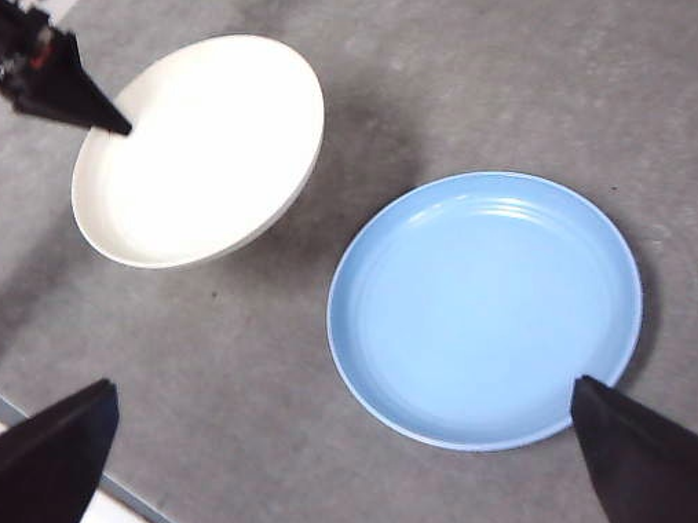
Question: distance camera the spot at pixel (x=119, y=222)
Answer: 43.9 cm, roughly.

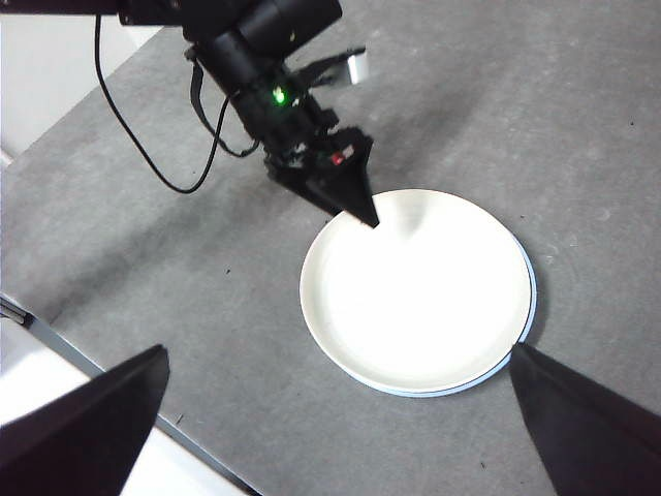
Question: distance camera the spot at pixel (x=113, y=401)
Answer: 9.7 cm, roughly.

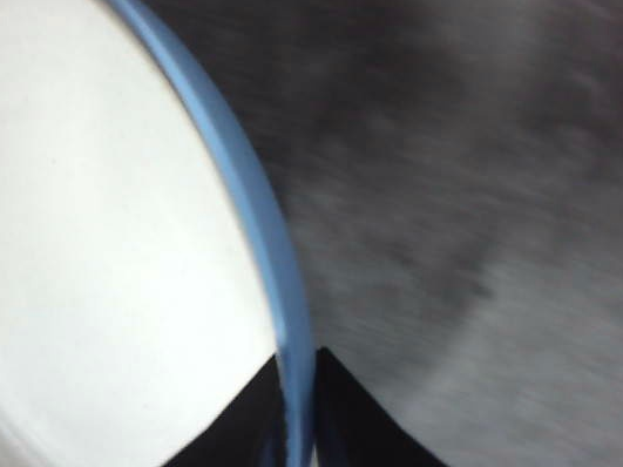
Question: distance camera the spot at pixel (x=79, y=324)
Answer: 16.4 cm, roughly.

